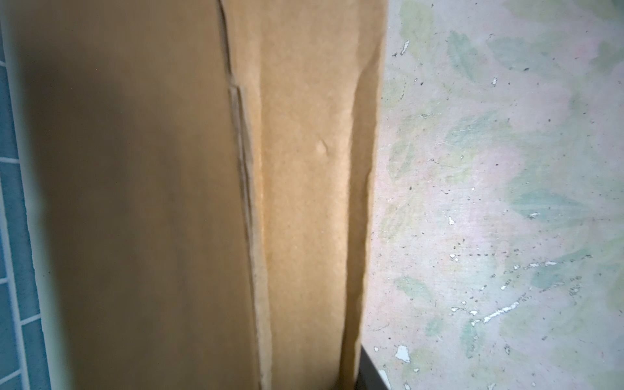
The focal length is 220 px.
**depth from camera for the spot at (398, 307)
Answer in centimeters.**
21.4

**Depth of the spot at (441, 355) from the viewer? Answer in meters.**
0.210

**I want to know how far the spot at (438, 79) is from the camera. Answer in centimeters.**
19.3

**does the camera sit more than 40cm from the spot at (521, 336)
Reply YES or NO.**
NO

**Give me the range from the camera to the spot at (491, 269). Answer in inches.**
7.7

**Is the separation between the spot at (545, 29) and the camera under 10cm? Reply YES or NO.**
NO

